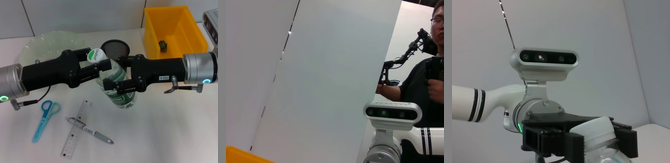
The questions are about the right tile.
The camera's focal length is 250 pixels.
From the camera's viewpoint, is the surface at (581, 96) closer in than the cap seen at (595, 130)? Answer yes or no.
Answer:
No
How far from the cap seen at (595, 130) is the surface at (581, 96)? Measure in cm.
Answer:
Best guess: 59.0 centimeters.
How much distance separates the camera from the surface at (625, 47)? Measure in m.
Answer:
It's roughly 0.836 meters from the lens.
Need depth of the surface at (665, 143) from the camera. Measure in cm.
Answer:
Around 68.2 centimeters.
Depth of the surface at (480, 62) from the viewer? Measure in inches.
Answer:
I'd estimate 29.2 inches.
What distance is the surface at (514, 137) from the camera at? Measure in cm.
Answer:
77.7 centimeters.
